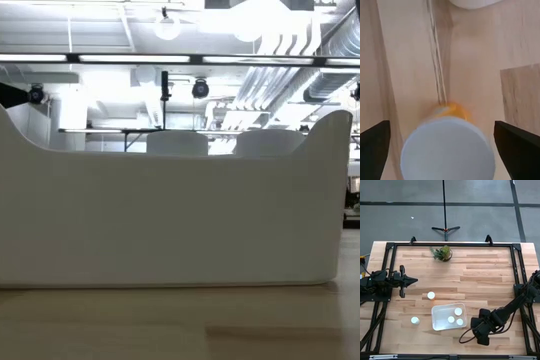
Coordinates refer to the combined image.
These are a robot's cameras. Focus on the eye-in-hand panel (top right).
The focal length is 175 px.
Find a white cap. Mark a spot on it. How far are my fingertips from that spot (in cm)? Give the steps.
Where the fingertips would meet: pixel (444, 127), depth ≈ 10.9 cm
White cap: pixel (447, 156), depth ≈ 7.5 cm
Forward = object depth - fingertip depth = 7.5 - 10.9 = -3.4 cm
Right of the fingertips ≈ -0.2 cm
Down from the fingertips ≈ 0.7 cm
Distance = √(forward² + right² + down²) = √((-3.4)² + (-0.2)² + 0.7²) = 3.5 cm
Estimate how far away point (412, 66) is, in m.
0.14
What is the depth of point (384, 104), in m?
0.15
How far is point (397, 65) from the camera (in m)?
0.14
